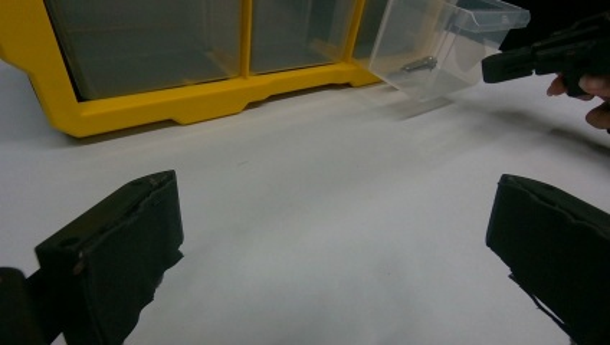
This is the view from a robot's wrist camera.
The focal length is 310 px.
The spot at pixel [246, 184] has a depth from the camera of 200 millimetres.
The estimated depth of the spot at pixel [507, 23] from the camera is 275 millimetres.
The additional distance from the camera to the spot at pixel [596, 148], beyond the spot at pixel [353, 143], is 63 millimetres.
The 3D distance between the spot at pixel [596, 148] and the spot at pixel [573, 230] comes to 358 millimetres.
